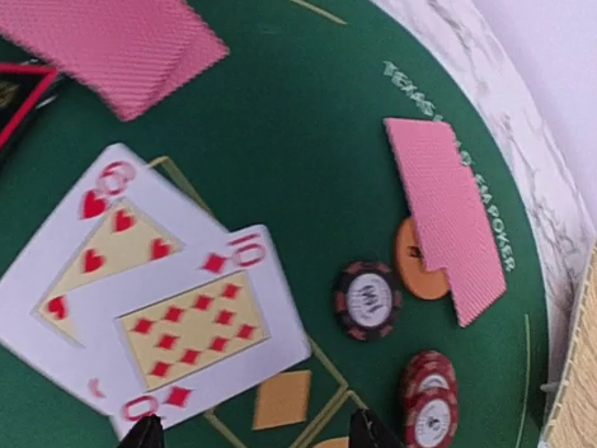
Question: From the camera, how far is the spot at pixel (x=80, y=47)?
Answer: about 6.0 inches

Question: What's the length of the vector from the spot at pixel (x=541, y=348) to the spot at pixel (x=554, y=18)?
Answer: about 11.0 inches

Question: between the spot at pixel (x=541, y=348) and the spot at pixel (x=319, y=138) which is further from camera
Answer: the spot at pixel (x=541, y=348)

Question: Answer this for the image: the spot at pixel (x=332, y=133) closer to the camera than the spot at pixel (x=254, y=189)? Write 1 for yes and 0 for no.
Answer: 0

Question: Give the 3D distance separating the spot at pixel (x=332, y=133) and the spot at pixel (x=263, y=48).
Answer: about 2.2 inches

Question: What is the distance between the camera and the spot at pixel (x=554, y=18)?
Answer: about 12.6 inches

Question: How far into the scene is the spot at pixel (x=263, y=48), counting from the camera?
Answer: about 8.2 inches

